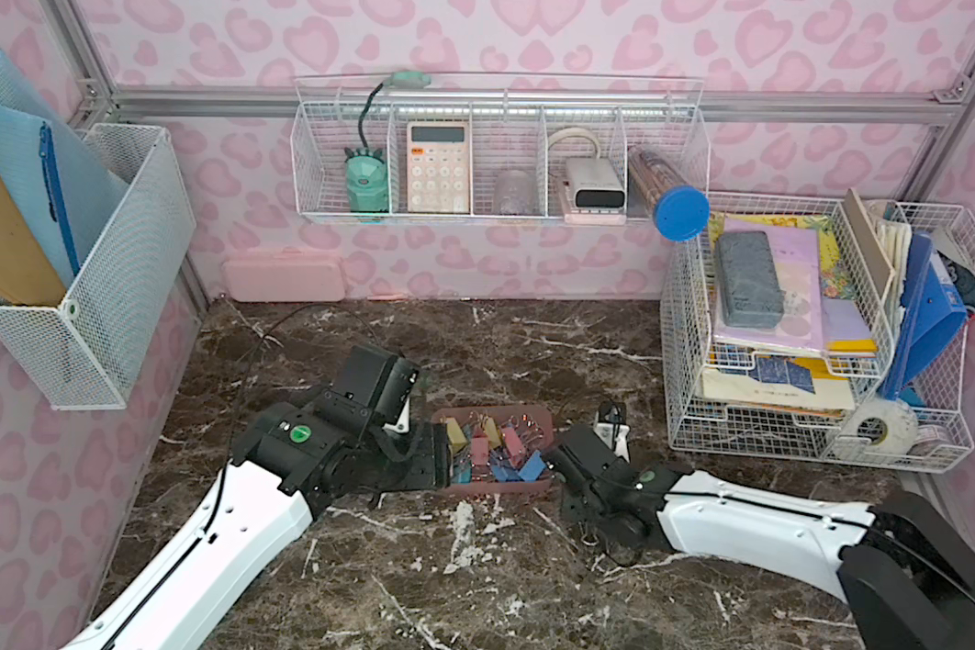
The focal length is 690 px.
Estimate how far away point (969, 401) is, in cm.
100.0
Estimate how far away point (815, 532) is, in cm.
51.5
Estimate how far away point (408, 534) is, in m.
0.950
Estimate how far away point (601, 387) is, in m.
1.108
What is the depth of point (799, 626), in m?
0.863
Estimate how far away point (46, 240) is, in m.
0.720
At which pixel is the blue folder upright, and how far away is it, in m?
(932, 311), 0.921 m
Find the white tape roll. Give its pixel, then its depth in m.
(902, 431), 0.972 m
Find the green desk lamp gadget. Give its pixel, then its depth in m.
(368, 169), 0.920 m
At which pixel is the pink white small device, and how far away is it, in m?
(592, 191), 0.902 m
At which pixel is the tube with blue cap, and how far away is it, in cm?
(680, 213), 84.5 cm
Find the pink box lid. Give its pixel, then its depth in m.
(247, 278), 1.205 m
